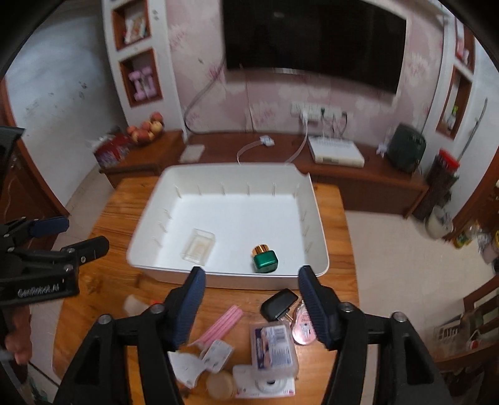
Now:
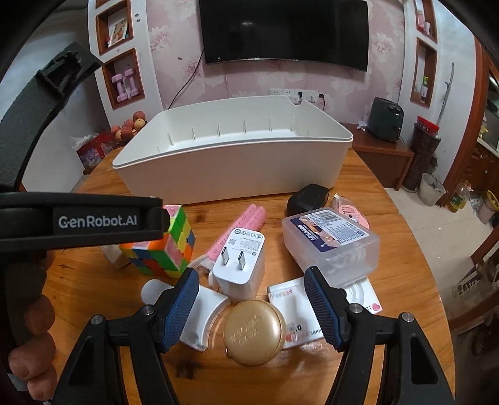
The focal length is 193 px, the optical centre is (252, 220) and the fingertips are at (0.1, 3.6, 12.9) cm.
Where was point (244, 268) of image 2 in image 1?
[217, 365]
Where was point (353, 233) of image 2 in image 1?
[284, 359]
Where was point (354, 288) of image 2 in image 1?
[280, 381]
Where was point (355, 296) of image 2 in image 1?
[279, 385]
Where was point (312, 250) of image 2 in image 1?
[256, 364]
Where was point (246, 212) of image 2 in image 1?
[228, 312]
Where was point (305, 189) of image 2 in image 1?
[279, 296]
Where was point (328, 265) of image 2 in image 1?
[260, 375]
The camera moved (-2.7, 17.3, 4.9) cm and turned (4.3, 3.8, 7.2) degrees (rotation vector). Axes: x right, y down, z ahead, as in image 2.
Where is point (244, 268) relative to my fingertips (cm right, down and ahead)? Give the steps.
Same point in image 1: (217, 365)
Lens distortion: too large to triangulate
Depth ≈ 12.8 cm
Right of the camera = (x - centre x) × depth / focal length = (244 - 252) × 12.8 / 193 = -0.5 cm
Down from the camera = (y - centre y) × depth / focal length = (268 - 220) × 12.8 / 193 = 3.2 cm
From the fingertips = (right, down, depth) - fingertips = (-0.5, 3.2, 12.8) - (0.1, 3.6, 12.9) = (-0.6, -0.4, -0.1) cm
Would closing now pinch that exact spot? yes
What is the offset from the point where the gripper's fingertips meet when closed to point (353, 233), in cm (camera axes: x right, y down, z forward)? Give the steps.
Same point in image 1: (284, 359)
Lens distortion: too large to triangulate
Depth ≈ 13.4 cm
Right of the camera ≈ 7.8 cm
Down from the camera ≈ 1.0 cm
From the fingertips = (right, down, depth) - fingertips = (7.8, 1.0, 13.4) - (0.1, 3.6, 12.9) = (7.7, -2.6, 0.5) cm
Would closing now pinch that exact spot? no
